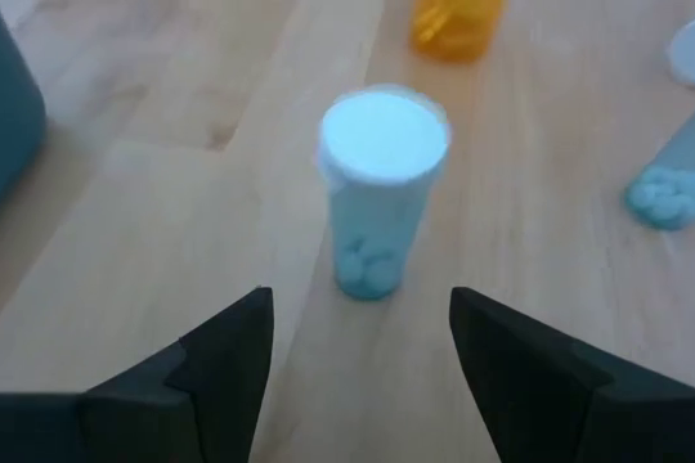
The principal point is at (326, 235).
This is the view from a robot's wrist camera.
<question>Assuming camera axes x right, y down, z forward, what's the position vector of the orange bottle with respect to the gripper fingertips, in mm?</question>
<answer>(44, -109, 66)</answer>
